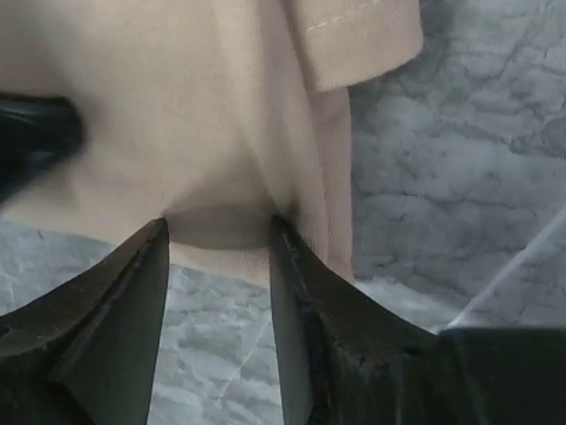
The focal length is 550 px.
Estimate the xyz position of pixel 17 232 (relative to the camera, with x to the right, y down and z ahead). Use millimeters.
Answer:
(-117, 9, 232)

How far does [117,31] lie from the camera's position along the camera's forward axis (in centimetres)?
13.5

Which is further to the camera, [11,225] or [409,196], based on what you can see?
[11,225]

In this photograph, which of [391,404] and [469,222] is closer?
[391,404]

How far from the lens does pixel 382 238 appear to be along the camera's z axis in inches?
5.71

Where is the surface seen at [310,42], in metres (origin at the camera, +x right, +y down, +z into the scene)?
(0.006, -0.037, 0.117)

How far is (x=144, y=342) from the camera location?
11.8 centimetres

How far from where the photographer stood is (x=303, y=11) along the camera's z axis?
0.115 meters

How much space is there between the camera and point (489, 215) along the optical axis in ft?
0.422

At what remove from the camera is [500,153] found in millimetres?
121

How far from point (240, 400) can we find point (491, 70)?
15.0 cm

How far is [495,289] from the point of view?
5.40 inches

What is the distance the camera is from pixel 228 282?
181 mm

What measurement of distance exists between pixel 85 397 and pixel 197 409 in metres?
0.162

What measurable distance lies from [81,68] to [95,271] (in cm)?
7.1

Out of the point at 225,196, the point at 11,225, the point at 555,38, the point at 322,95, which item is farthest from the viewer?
the point at 11,225

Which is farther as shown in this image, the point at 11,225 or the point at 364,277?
the point at 11,225

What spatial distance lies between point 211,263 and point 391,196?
5.9 cm

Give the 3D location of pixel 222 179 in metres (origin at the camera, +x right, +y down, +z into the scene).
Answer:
(-0.016, -0.009, 0.145)

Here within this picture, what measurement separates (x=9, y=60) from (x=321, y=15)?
0.339 ft

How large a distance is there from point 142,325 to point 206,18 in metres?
0.070

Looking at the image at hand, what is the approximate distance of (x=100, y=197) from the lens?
0.171 metres

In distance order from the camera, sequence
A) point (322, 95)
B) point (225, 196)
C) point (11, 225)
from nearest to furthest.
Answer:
point (322, 95), point (225, 196), point (11, 225)
